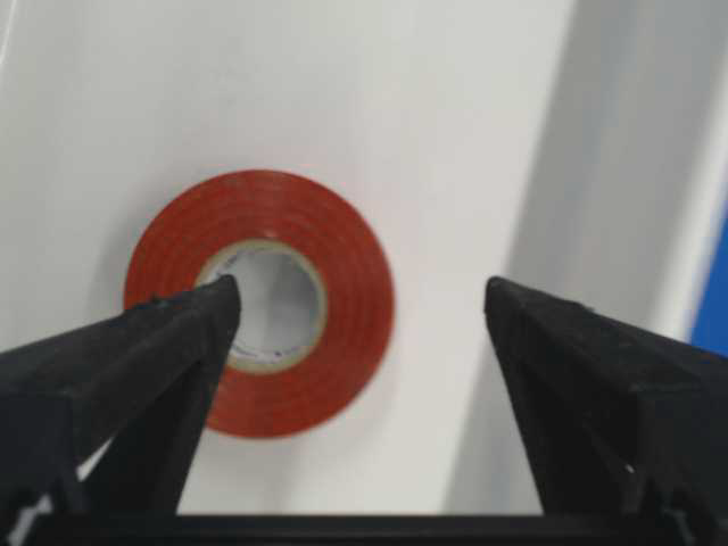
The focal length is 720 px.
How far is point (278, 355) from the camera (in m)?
0.216
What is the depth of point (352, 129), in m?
0.221
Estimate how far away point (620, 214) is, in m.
0.195
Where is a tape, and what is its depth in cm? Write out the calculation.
Location: (243, 222)
Opposite edges: (192, 188), (344, 405)
Apparent size = √((344 − 192)² + (405 − 188)²) = 265 px
Physical size ≈ 7.5 cm
Distance from the camera = focal length × physical size ÷ apparent size = 720 × 7.5 ÷ 265 = 20.4 cm
